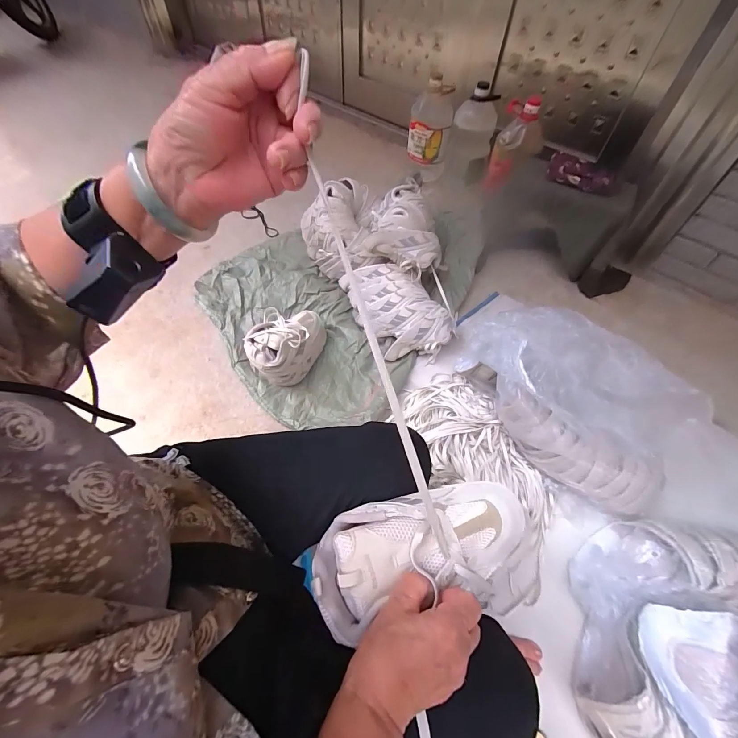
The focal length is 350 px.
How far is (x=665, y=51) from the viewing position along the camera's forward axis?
98.9cm

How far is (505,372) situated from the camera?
2.154 ft

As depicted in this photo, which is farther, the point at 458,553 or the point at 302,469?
the point at 302,469

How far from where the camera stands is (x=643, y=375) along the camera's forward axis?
2.340 feet

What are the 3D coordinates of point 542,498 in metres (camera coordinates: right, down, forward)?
(0.370, 0.277, 0.741)

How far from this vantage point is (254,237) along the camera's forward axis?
1.299 m

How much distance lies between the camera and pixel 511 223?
3.694 feet

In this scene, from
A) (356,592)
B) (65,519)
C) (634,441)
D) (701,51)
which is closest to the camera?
(65,519)

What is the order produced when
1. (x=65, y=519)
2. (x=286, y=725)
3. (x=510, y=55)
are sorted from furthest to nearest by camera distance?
(x=510, y=55)
(x=286, y=725)
(x=65, y=519)

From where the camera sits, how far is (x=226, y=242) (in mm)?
1274

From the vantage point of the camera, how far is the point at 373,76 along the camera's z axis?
1.651m

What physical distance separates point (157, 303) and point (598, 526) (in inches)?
52.52

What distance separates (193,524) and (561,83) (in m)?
1.649

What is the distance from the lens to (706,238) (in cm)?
102.7

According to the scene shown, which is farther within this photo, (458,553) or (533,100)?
(533,100)

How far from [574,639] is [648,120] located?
1.477m

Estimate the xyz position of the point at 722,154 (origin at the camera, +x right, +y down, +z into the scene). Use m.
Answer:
(0.961, -0.584, 0.943)

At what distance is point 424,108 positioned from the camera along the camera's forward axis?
1264 mm

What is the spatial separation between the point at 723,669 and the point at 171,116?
2.979 feet

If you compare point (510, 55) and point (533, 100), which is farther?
point (510, 55)

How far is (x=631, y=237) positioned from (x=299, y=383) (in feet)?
4.018

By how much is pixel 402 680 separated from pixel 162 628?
0.537 feet

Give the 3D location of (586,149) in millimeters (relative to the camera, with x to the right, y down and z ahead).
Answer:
(780, -786, 1241)
